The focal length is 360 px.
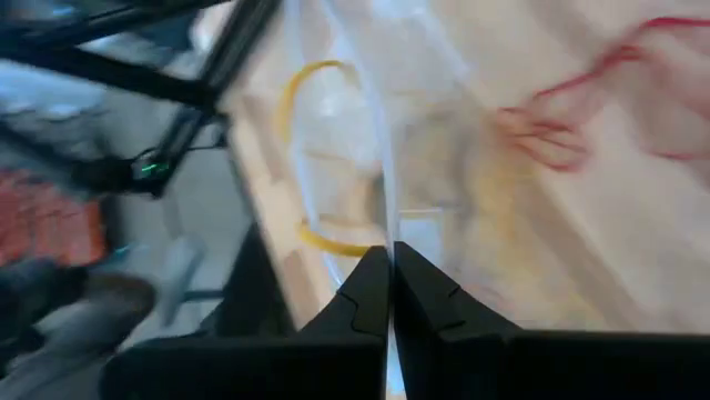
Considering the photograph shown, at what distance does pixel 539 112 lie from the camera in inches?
10.48

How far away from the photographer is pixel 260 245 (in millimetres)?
503

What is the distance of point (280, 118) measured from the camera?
1.586ft

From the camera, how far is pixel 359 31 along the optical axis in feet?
1.27

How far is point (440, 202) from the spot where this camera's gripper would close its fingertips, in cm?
21.9

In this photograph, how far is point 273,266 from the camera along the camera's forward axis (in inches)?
18.93

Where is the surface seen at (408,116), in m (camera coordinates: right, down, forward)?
(0.054, -0.080, 0.343)

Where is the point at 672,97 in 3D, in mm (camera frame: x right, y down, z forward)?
(195, -62, 217)

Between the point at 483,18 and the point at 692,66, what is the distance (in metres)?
0.15

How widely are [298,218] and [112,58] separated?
1.080 ft

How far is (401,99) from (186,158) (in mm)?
485

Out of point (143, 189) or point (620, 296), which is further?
point (143, 189)

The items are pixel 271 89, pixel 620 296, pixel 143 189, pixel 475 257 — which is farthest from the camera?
pixel 143 189

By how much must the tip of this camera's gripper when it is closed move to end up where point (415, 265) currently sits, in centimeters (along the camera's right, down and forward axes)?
(0.5, -0.3, -2.3)

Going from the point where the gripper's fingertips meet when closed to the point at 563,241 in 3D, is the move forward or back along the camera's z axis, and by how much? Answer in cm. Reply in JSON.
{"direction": "forward", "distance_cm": 14.4}

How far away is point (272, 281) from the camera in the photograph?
48.1 centimetres

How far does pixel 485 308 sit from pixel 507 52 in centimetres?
27.6

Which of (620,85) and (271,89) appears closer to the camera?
(620,85)

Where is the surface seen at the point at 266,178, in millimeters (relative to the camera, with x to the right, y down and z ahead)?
(-118, -30, 498)

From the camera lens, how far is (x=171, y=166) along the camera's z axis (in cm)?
69.3

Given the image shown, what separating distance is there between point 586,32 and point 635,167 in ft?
0.33

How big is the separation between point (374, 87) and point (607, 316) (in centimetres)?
27.7

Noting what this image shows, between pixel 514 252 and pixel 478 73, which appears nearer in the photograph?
pixel 514 252

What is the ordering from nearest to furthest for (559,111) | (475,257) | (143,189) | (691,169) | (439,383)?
(439,383), (691,169), (559,111), (475,257), (143,189)

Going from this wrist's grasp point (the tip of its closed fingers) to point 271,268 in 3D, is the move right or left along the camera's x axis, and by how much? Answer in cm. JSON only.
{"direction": "left", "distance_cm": 11.9}

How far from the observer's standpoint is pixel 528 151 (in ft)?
0.89

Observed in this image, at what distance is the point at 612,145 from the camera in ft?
0.77
